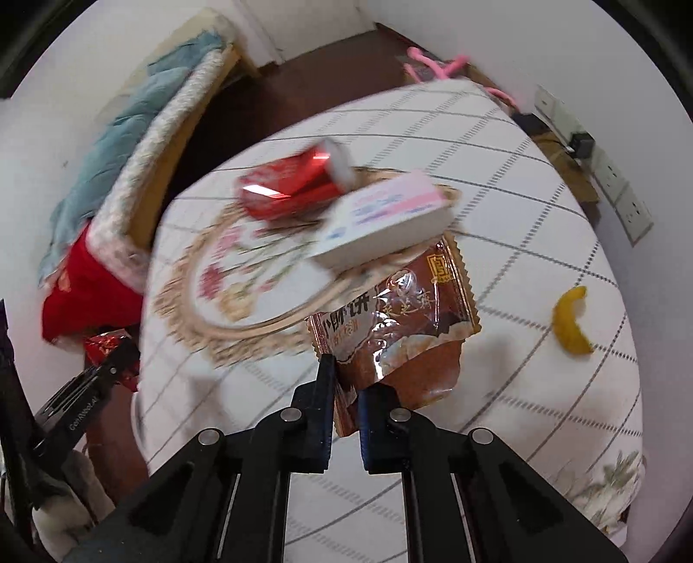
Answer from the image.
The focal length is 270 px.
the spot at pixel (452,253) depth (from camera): 10 cm
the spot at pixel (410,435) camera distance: 7 cm
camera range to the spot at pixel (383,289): 11 cm
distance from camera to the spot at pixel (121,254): 54 cm
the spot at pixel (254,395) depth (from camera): 21 cm
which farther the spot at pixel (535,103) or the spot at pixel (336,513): the spot at pixel (535,103)
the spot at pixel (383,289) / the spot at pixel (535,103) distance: 76 cm
